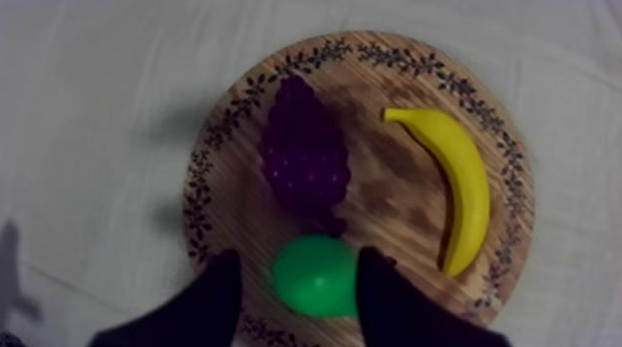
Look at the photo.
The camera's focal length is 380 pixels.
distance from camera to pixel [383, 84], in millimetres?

315 millimetres

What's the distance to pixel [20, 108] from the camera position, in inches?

13.2 inches

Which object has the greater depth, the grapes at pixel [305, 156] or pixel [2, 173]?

pixel [2, 173]

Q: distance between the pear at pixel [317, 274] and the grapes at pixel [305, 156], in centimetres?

8.2 centimetres

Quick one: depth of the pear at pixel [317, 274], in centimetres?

25.5 centimetres

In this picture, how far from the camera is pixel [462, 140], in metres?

0.284 metres

